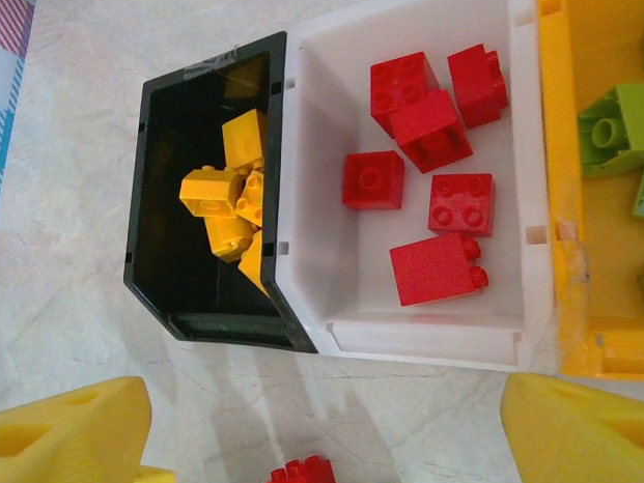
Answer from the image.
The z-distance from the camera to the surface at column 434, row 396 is 0.234 meters.
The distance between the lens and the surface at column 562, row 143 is 0.149 meters.
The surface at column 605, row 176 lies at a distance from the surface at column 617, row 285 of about 0.054 meters.
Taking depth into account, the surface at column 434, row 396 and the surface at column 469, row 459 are 0.036 meters apart.
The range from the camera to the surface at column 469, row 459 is 0.220 meters.
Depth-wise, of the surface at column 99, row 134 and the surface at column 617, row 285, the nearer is the surface at column 617, row 285.
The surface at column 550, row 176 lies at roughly 0.149 meters from the camera.
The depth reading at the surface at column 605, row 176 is 0.201 meters.
